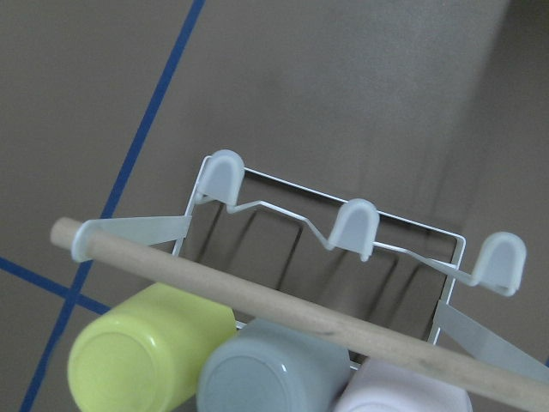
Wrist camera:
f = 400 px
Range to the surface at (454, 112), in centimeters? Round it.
34 centimeters
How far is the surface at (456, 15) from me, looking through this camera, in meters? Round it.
0.34 meters
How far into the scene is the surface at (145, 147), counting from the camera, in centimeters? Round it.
36 centimeters
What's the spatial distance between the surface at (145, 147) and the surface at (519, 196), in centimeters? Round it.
33 centimeters
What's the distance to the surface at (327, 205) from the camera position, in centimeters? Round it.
34 centimeters
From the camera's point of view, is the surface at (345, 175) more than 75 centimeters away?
nope
